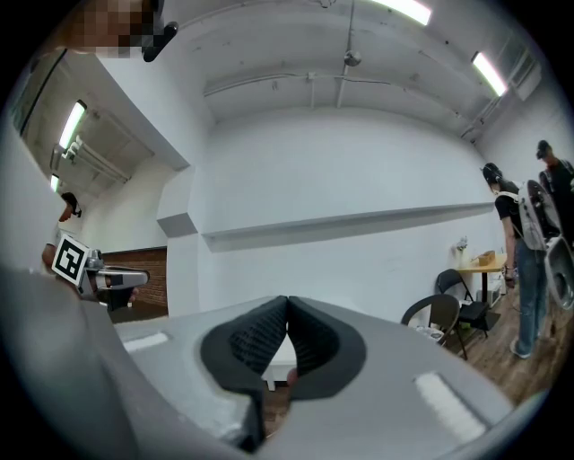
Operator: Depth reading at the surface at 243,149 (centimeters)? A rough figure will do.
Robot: ~132 centimetres
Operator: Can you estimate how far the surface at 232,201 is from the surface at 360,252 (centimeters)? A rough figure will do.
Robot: ~123 centimetres
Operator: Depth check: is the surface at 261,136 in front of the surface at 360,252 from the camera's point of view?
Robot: Nope
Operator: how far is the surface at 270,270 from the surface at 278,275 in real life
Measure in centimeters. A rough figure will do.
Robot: ~8 centimetres
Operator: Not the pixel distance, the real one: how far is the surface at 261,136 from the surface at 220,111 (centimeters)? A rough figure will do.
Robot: ~83 centimetres
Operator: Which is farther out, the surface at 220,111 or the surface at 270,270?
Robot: The surface at 220,111
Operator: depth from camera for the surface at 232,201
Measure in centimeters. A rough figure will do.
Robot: ~115 centimetres
